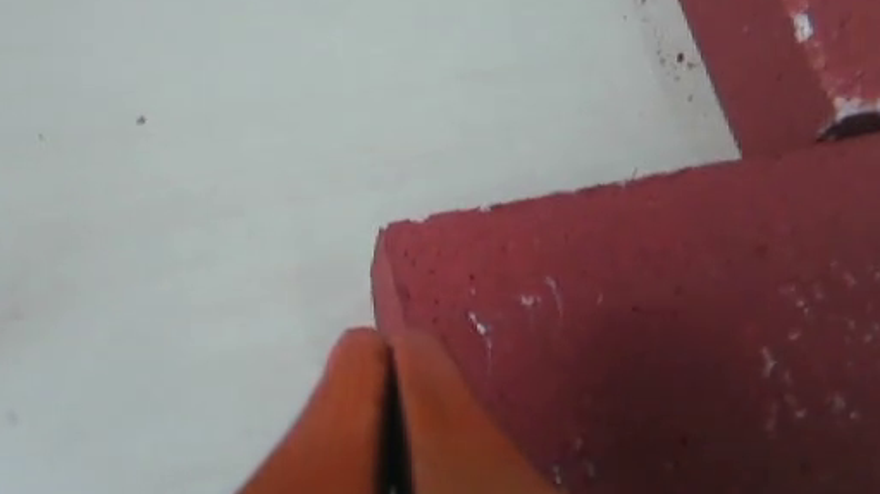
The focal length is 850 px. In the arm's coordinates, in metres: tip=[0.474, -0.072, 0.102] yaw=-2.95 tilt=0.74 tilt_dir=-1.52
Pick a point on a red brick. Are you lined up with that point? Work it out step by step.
Red brick: at (700, 345)
Going straight down, the gripper lands at: (326, 448)
Gap right in the image: about 0.086 m
Gap up in the image: about 0.022 m
Image right, in the arm's axes = (cos(yaw), sin(yaw)) = (cos(-2.95), sin(-2.95)) = (-0.982, -0.190)
Image up, in the arm's axes = (-sin(yaw), cos(yaw)) = (0.190, -0.982)
Move = gap right * image right + gap up * image up = 0.086 * (-0.982, -0.190) + 0.022 * (0.190, -0.982) = (-0.080, -0.038) m
Target = tip + move = (0.474, -0.072) + (-0.080, -0.038) = (0.394, -0.110) m
Length of the move = sqrt((-0.080)^2 + (-0.038)^2) = 0.089 m
Lined up (within 0.02 m)? 0.089 >= 0.02, so no
